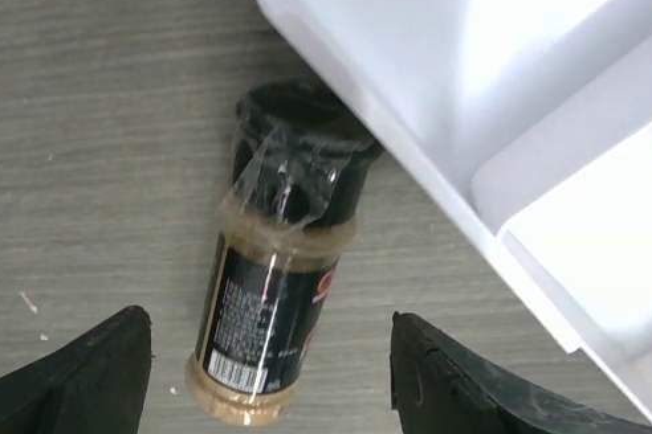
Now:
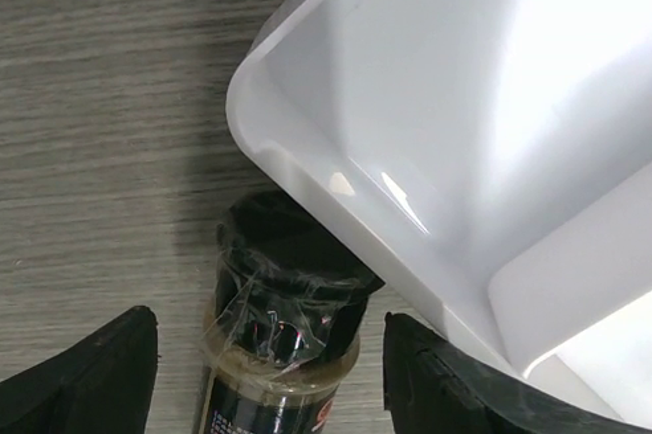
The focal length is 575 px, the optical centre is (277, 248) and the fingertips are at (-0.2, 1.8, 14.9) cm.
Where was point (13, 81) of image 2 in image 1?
out of view
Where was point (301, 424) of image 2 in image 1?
[304, 292]
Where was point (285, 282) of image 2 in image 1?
[295, 140]
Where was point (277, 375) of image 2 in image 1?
[284, 234]
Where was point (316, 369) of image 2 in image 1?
[319, 235]
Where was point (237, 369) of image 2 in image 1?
[249, 233]
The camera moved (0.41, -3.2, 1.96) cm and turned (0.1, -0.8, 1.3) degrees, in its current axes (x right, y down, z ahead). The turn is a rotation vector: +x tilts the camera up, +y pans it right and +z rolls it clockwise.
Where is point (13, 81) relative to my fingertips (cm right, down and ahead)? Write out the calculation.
Same point in image 1: out of view, so can't triangulate
Depth: about 14.0 cm
Right of the camera = (x - centre x) * depth / focal length = (13 - 277) * 14.0 / 575 = -6.4 cm
Down from the camera = (y - centre y) * depth / focal length = (81 - 248) * 14.0 / 575 = -4.1 cm
From the fingertips = (right, down, depth) - fingertips = (-6.4, -4.1, 14.0) - (-0.2, 1.8, 14.9) = (-6.2, -5.9, -0.9) cm
Would the fingertips close on that exact spot? no
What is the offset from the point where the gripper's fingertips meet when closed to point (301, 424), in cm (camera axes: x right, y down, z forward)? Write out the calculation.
Same point in image 1: (304, 292)
Lens distortion: small
Without the rotation = (304, 292) rotated by (-0.1, 0.8, -1.3) degrees = (313, 292)
Parallax in y = 292 - 424 = -132 px
Pixels from centre = 292 - 248 = 44 px
Depth = (focal length * move down - pixels from centre * move ahead) / parallax = (575 * (-3.2) - 44 * 1.96) / (-132) = (-1840 - 86.24) / (-132) = -1926.24 / (-132) = 14.6 cm
Right of the camera = (x - centre x) * depth / focal length = (301 - 277) * 14.6 / 575 = 0.6 cm
Down from the camera = (y - centre y) * depth / focal length = (424 - 248) * 14.6 / 575 = 4.5 cm
From the fingertips = (right, down, depth) - fingertips = (0.6, 4.5, 14.6) - (-0.2, 1.8, 14.9) = (0.8, 2.7, -0.3) cm
Would the fingertips close on that exact spot? maybe
